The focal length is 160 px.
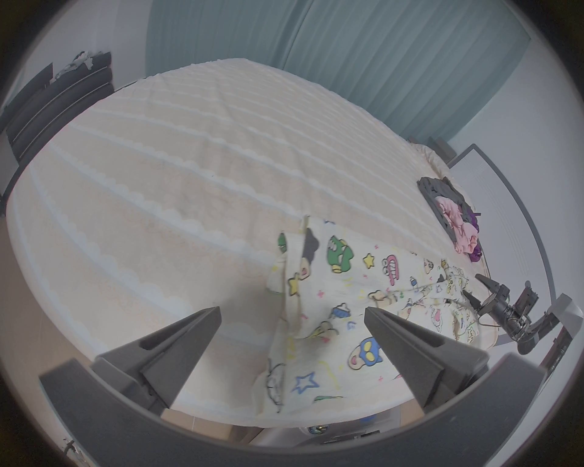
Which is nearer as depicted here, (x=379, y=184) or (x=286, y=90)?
(x=379, y=184)

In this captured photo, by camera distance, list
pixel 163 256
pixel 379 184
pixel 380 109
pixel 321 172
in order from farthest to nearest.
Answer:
pixel 380 109 > pixel 379 184 > pixel 321 172 > pixel 163 256

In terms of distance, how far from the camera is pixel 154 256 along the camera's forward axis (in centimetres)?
12.0

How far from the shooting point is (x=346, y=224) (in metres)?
0.235

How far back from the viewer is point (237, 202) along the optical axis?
0.186m

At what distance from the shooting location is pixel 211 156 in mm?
205

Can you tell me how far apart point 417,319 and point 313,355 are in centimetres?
18.7

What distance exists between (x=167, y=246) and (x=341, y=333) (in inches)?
7.58

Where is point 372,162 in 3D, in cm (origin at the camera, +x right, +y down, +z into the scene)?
(23.5, -20.6, 40.4)

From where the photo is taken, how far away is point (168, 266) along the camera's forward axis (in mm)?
123

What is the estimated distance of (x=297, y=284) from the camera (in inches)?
6.04

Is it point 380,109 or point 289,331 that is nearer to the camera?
point 289,331

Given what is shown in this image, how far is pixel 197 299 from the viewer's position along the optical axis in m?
0.120

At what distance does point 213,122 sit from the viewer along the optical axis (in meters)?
0.246

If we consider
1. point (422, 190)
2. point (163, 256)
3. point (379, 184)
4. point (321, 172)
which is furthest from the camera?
point (422, 190)

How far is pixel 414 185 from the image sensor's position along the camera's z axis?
479mm

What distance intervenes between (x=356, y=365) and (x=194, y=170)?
304mm

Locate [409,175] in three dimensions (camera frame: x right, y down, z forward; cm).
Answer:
(47.0, -22.8, 51.4)

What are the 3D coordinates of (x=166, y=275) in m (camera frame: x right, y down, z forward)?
(-0.113, 0.038, 0.118)

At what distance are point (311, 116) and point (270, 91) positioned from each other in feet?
0.604

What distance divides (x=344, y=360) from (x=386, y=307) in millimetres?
86

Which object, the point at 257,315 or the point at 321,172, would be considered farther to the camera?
the point at 321,172

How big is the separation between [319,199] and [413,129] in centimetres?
176.6
